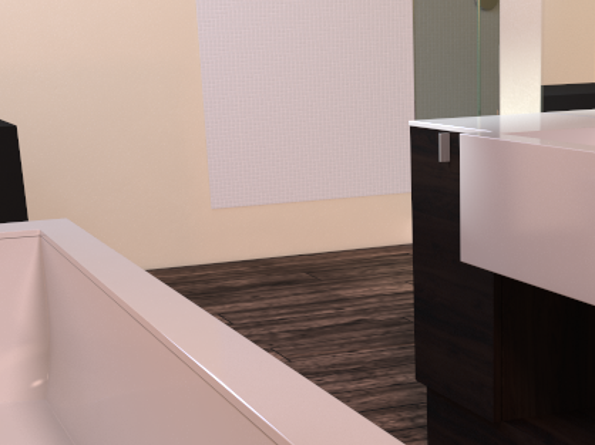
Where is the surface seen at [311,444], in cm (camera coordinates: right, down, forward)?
(1, 23, 128)

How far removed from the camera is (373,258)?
6073 millimetres

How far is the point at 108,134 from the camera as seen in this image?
230 inches

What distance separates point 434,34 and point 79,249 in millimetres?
3775

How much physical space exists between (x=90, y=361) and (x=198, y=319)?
0.58m

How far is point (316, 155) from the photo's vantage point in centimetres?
620

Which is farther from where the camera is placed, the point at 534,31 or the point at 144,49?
the point at 144,49

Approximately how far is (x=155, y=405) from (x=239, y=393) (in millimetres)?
444

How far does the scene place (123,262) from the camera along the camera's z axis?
7.88 feet

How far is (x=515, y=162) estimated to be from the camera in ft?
7.95

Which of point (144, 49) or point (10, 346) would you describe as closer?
point (10, 346)

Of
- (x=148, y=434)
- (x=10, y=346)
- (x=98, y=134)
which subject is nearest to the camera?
(x=148, y=434)

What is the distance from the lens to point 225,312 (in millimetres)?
4999

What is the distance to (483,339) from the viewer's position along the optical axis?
9.15 ft

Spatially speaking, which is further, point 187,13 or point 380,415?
point 187,13

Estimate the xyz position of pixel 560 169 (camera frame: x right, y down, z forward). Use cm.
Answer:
(47, -9, 228)

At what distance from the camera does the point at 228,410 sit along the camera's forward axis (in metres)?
1.50

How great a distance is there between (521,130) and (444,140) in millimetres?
233

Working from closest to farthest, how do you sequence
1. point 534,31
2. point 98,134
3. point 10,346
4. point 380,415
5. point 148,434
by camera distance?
1. point 148,434
2. point 10,346
3. point 534,31
4. point 380,415
5. point 98,134

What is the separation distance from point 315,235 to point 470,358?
3427 mm

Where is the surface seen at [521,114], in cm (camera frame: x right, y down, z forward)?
(55, -26, 312)

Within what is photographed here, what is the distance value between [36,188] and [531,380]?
3.45 m

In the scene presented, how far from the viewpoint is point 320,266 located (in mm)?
5901
